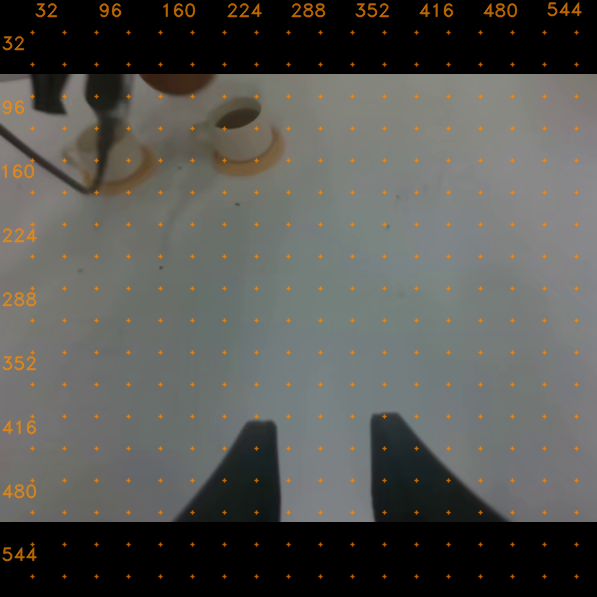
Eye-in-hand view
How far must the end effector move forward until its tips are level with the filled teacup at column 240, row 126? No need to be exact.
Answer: 36 cm
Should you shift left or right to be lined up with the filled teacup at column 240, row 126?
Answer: left
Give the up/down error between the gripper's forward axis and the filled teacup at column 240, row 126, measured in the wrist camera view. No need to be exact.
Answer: up by 6 cm
